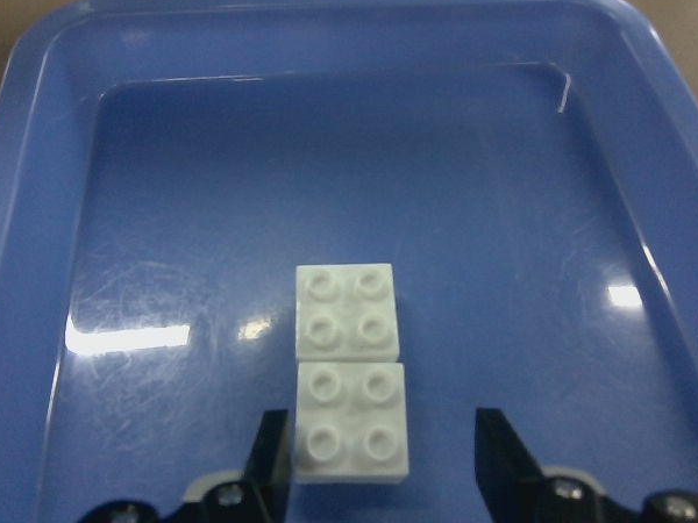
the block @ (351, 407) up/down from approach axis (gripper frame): Up 1.0 cm
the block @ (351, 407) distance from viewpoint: 15.7 cm
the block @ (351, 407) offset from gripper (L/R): Left 0.9 cm
